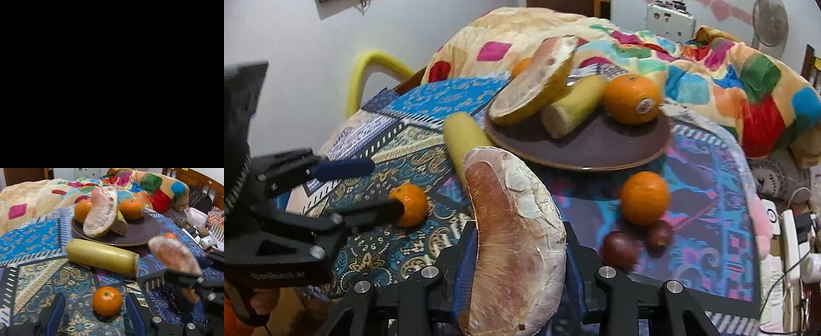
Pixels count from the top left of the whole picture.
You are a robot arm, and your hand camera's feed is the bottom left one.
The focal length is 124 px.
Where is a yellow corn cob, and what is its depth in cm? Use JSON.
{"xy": [102, 255], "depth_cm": 16.7}
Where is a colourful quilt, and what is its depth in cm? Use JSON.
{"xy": [47, 194], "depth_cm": 49.7}
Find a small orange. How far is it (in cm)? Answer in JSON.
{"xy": [106, 303], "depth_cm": 12.1}
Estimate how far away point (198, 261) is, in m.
0.128
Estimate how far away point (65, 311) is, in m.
0.139
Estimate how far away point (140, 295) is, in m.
0.152
